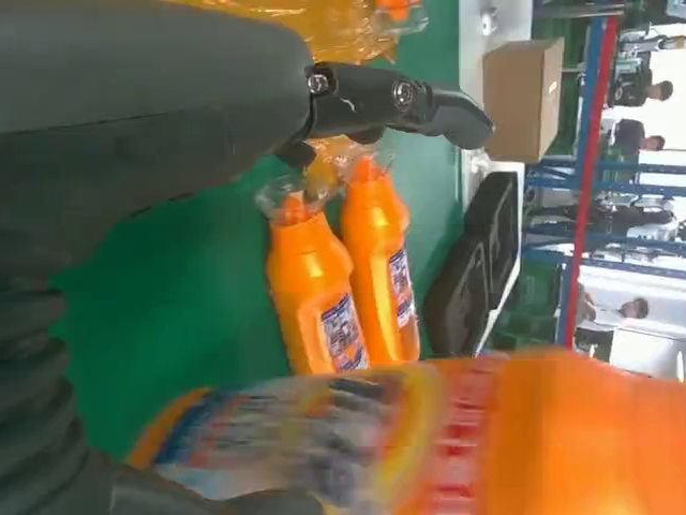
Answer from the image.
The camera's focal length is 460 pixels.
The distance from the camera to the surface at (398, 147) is 636 mm.
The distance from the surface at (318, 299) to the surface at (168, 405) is 155 mm.
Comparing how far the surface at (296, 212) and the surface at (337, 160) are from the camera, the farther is the surface at (337, 160).
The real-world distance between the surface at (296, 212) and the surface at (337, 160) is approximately 102 mm.
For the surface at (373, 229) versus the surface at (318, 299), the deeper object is the surface at (373, 229).
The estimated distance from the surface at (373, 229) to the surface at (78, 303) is 306 mm.
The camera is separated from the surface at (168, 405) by 359 mm.
